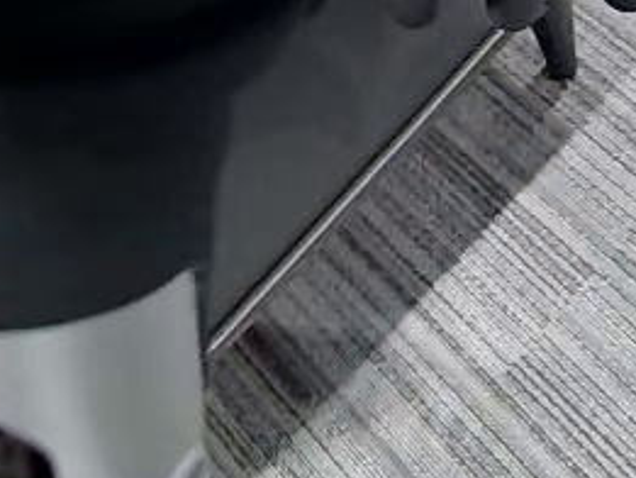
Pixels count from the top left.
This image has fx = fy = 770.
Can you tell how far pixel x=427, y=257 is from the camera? Pixel x=427, y=257 sits about 623 mm away.
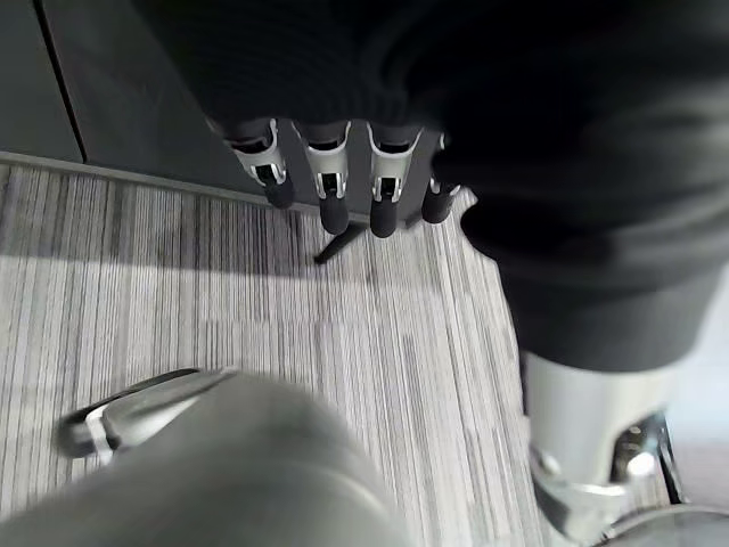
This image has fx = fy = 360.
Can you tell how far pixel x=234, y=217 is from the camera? Pixel x=234, y=217 sits about 718 mm away.
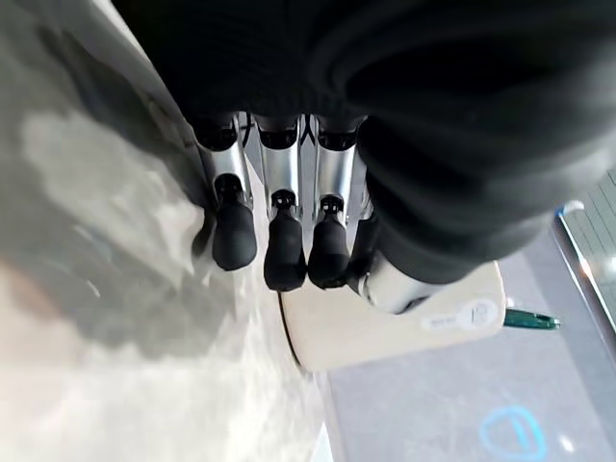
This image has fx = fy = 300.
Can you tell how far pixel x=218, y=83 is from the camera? Pixel x=218, y=83 sits about 73 mm away.
